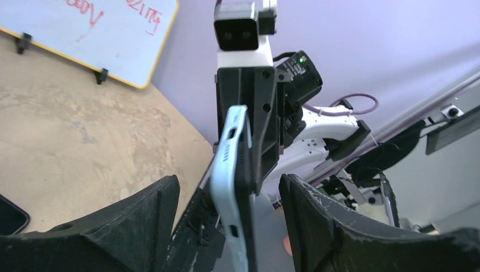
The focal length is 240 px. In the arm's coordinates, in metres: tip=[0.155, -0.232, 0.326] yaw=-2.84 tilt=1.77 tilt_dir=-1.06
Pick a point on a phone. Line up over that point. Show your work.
Phone: pixel (14, 216)
Going straight down, the gripper lands at: (230, 179)
Offset right in the image: about -0.089 m
Offset up in the image: about 0.099 m (measured in the arm's xy plane; from this camera angle, the point appears below the landing spot)
Image right, in the arm's axes = (cos(yaw), sin(yaw)) = (cos(-2.84), sin(-2.84)) = (-0.955, -0.297)
Image up, in the arm's axes = (-sin(yaw), cos(yaw)) = (0.297, -0.955)
Move = offset right * image right + offset up * image up = -0.089 * (-0.955, -0.297) + 0.099 * (0.297, -0.955) = (0.114, -0.068) m
Target = tip + move = (0.155, -0.232) + (0.114, -0.068) = (0.269, -0.300) m
Distance to move = sqrt(0.114^2 + (-0.068)^2) = 0.133 m
Lined up before moving (within 0.02 m)? 0.133 >= 0.02, so no
